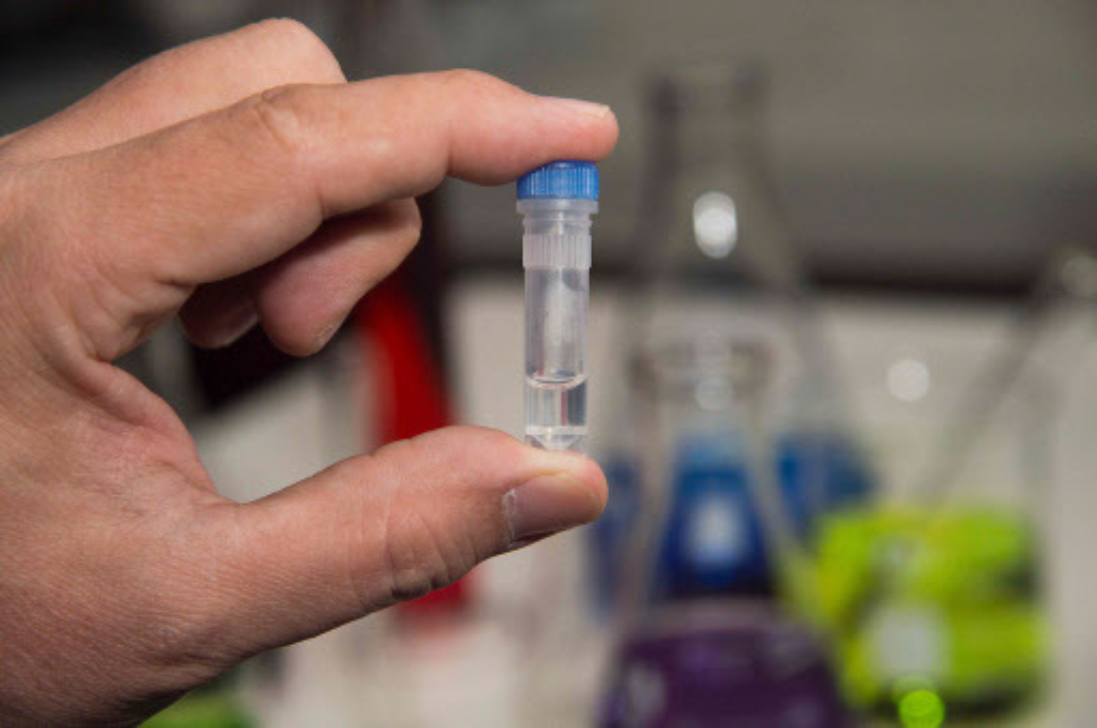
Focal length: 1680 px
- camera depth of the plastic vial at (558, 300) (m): 0.279
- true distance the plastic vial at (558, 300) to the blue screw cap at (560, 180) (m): 0.020
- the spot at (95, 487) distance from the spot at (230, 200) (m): 0.049
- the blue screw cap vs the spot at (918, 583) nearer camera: blue screw cap
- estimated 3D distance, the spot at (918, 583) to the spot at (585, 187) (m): 0.171
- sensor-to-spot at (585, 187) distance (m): 0.275
